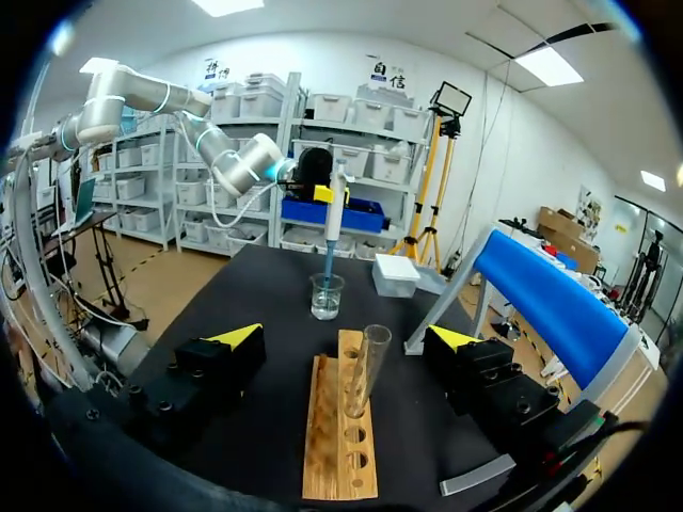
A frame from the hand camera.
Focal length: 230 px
The test tube at pixel (370, 368) sits 0.161 metres from the camera.
Judging by eye, the surface at (477, 93) is 1.815 metres from the camera.
The distance from the camera to the surface at (306, 265) is 0.674 metres.
